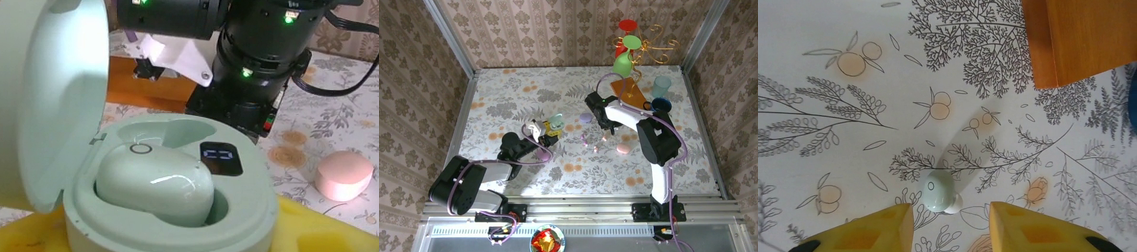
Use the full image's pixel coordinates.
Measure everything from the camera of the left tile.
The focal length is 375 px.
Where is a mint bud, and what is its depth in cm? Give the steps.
Location: (155, 184)
Endpoints: (101, 162), (212, 199)
Apparent span = sqrt((212 - 101)**2 + (199 - 162)**2) = 117 px
Real span ~ 2.0 cm
Distance from the camera = focal length * real span / apparent span = 375 * 2.0 / 117 = 6.4 cm
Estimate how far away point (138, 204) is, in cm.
6.1
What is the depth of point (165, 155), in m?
0.067
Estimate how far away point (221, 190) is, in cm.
6.6
